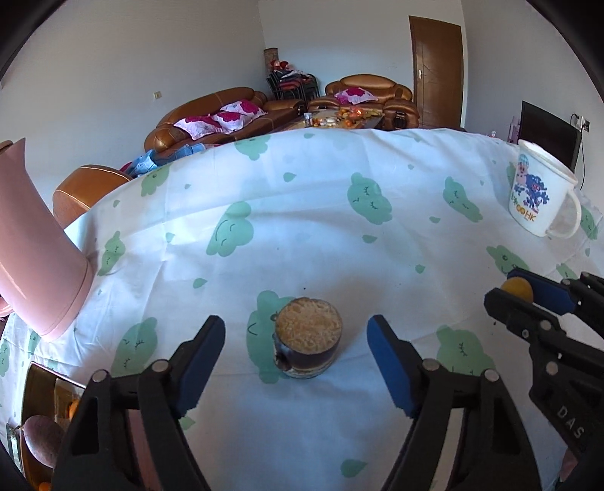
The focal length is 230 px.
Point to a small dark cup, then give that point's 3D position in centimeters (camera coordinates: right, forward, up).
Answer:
(308, 346), at (0.6, 10.5, -4.2)

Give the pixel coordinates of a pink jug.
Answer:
(34, 249)

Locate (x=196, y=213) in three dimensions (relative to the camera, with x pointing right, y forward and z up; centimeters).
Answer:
(-10.8, 23.2, 4.9)

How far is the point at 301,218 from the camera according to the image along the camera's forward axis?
21.8cm

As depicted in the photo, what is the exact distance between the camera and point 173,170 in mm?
243

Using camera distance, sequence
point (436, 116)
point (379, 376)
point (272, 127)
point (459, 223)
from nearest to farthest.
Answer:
point (379, 376)
point (459, 223)
point (272, 127)
point (436, 116)

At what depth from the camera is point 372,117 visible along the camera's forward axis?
5.633ft

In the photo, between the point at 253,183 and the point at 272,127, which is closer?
the point at 253,183

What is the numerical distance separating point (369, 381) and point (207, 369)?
3.48 inches

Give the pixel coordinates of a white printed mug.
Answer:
(540, 192)

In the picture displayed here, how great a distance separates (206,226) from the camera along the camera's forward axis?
22.8 centimetres

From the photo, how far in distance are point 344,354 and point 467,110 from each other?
14.377 feet

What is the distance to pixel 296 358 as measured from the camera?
0.346ft

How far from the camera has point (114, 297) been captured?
0.181 meters

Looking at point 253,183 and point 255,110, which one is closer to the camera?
point 253,183

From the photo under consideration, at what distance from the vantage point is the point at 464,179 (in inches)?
8.79

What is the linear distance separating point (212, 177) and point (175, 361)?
0.216 metres

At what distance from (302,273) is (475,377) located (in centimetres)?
13.9

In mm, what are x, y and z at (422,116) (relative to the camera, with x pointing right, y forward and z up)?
(2138, 2896, 2386)

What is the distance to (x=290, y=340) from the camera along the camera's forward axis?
107 millimetres
